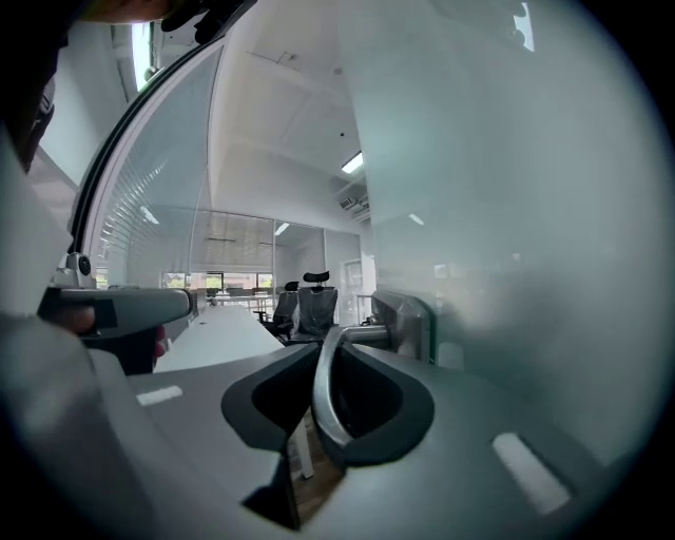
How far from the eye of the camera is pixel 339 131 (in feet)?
7.960

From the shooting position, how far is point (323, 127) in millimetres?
2311

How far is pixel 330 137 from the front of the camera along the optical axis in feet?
8.428

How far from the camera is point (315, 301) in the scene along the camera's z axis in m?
1.910

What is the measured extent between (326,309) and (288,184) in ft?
9.732

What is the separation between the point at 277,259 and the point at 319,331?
1982mm

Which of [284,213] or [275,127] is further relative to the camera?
[284,213]

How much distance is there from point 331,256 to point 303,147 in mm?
2522

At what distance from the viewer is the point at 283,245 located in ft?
10.808

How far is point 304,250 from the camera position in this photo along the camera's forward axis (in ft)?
11.590

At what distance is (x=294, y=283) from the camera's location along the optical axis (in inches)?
119.20

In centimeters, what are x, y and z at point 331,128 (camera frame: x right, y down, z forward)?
(-6.7, -250.5, 234.1)

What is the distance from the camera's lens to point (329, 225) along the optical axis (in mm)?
3921

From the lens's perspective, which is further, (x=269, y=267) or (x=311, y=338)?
(x=269, y=267)

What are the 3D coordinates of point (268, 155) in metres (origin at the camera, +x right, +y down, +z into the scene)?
(-1.438, -2.398, 2.875)

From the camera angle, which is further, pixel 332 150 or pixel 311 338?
pixel 332 150

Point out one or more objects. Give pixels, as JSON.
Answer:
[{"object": "handle plate", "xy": [410, 322]}, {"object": "curved handle", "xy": [322, 392]}, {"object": "door", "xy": [506, 210]}]

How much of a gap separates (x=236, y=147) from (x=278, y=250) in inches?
91.15
